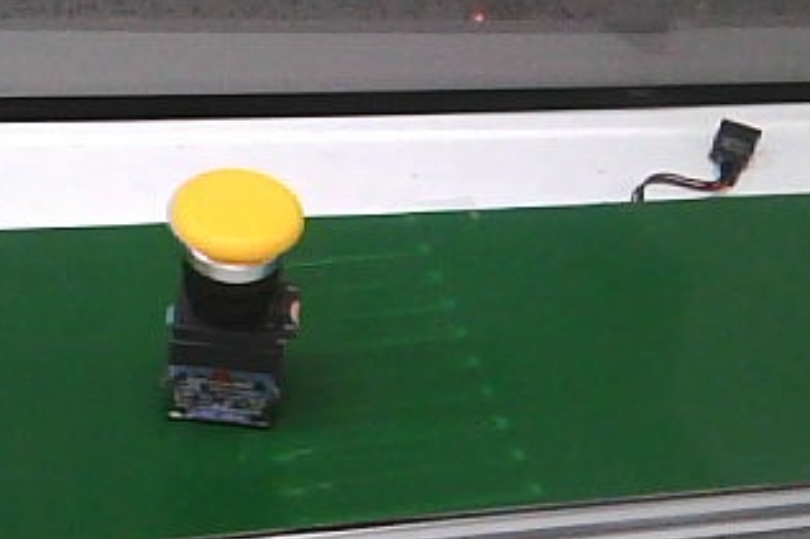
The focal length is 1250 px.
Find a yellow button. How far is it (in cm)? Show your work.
Position in the image: (236, 215)
Edges: (169, 217), (302, 217)
Span in the image = 302 - 169 = 133 px
Physical span: about 3.7 cm
Depth = focal length * physical span / span in the image = 1250 * 3.7 / 133 = 34.8 cm
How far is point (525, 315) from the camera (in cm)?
44.3
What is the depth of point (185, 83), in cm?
63.3
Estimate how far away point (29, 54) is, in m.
0.60
